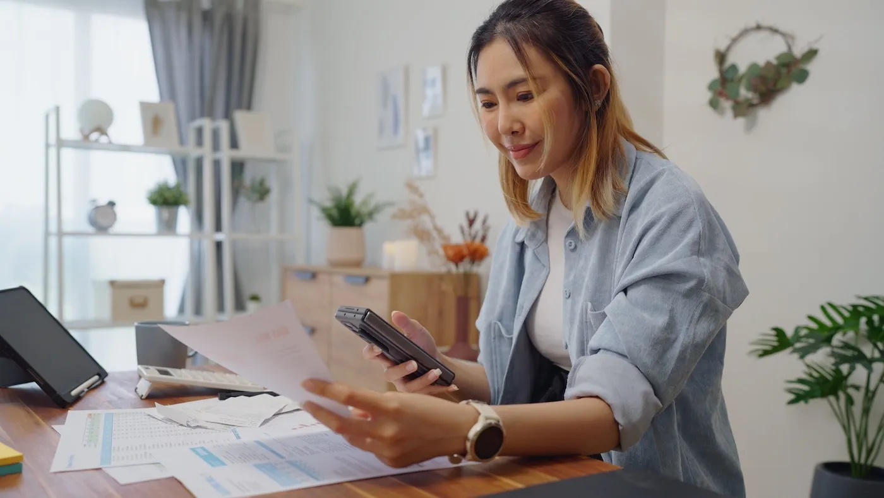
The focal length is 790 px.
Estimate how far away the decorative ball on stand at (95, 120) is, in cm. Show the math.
Opposite edges: (88, 99), (88, 140)
Physical size ≈ 20.9 cm
Size in pixels = 140 − 99 = 41 px
Depth = focal length × physical size / size in pixels = 790 × 20.9 / 41 = 402.7 cm
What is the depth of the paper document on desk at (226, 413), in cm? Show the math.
Opposite edges: (164, 418), (297, 406)
Physical size ≈ 20.3 cm
Size in pixels = √((297 − 164)² + (418 − 406)²) = 134 px
Depth = focal length × physical size / size in pixels = 790 × 20.3 / 134 = 119.7 cm
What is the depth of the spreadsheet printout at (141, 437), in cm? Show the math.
Opposite edges: (58, 442), (233, 437)
Physical size ≈ 23.1 cm
Size in pixels = √((233 − 58)² + (442 − 437)²) = 175 px
Depth = focal length × physical size / size in pixels = 790 × 23.1 / 175 = 104.3 cm
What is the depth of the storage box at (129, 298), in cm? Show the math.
Opposite edges: (94, 302), (164, 300)
Physical size ≈ 35.6 cm
Size in pixels = √((164 − 94)² + (302 − 300)²) = 70 px
Depth = focal length × physical size / size in pixels = 790 × 35.6 / 70 = 401.8 cm
